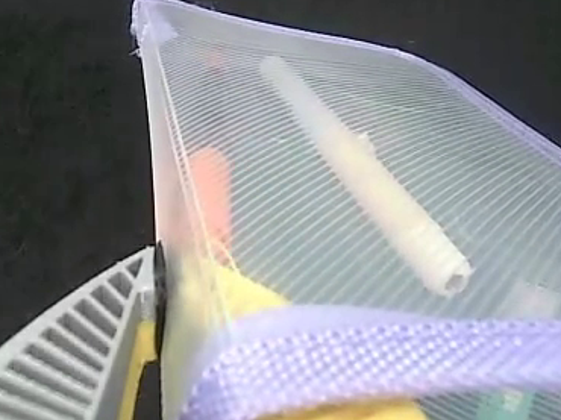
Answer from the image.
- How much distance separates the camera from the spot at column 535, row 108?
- 29.5 cm
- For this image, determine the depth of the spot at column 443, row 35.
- 28.7 cm
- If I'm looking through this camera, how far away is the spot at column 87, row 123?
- 26.1 cm
